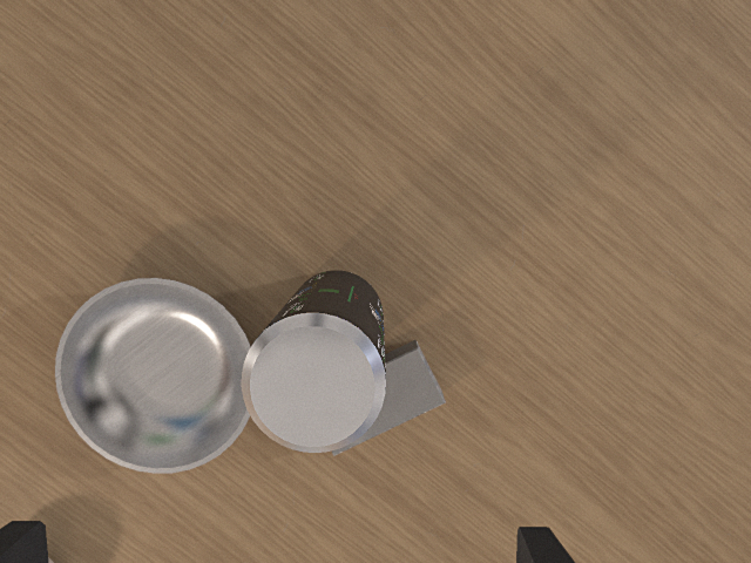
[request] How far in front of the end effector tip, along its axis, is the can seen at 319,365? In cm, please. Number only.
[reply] 9.7
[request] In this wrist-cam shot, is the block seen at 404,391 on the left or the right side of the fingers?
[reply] right
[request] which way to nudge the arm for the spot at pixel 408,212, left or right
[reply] right
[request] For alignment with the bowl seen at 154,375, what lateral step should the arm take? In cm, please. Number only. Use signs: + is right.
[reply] -11.5
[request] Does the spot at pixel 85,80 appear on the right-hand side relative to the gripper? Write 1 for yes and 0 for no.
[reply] 0
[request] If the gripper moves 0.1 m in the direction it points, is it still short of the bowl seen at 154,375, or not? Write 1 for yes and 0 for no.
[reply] 1
